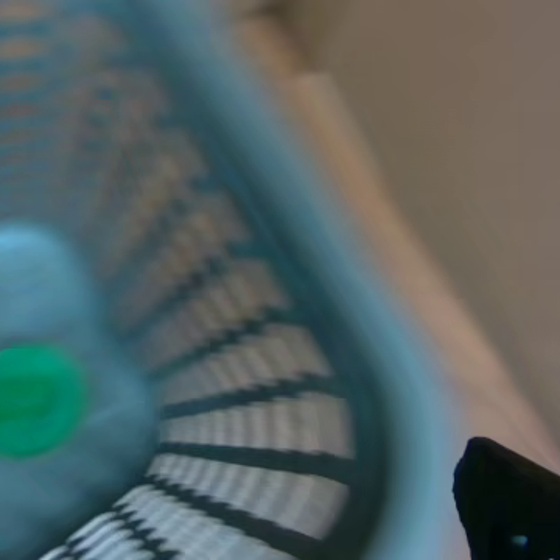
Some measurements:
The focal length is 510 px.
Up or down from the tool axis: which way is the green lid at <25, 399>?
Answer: down
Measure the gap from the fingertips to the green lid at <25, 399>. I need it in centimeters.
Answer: 31.5
